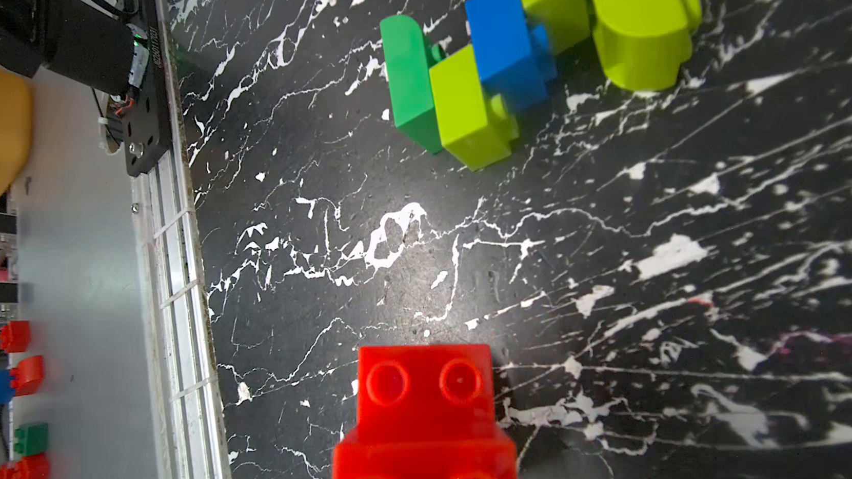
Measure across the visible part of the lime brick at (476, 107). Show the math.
True size: about 2.4 cm
Edges: (439, 130), (498, 94)
Apparent size = sqrt((498 - 439)^2 + (130 - 94)^2) = 69 px
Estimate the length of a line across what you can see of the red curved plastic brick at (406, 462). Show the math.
True size: about 3.1 cm
Edges: (333, 462), (515, 462)
Apparent size = 515 - 333 = 182 px
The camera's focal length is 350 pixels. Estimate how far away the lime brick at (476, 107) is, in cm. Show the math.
Depth = focal length * true size / apparent size = 350 * 2.4 / 69 = 12.2 cm
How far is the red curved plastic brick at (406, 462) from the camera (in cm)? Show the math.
Depth = focal length * true size / apparent size = 350 * 3.1 / 182 = 6.0 cm
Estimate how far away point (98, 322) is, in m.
0.373
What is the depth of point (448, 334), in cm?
16.2
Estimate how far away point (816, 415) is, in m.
0.100
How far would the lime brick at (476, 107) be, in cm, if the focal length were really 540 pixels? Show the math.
Depth = focal length * true size / apparent size = 540 * 2.4 / 69 = 18.8 cm
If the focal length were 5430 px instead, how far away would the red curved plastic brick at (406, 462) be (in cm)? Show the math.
Depth = focal length * true size / apparent size = 5430 * 3.1 / 182 = 92.5 cm
